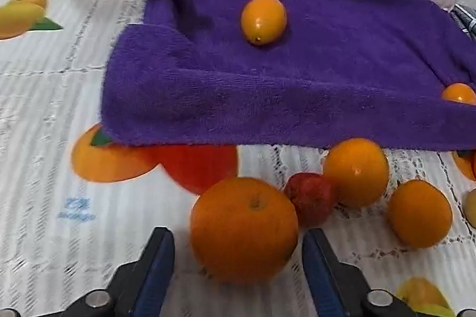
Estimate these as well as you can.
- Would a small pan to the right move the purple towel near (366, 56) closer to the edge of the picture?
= no
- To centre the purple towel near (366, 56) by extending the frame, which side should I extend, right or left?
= right
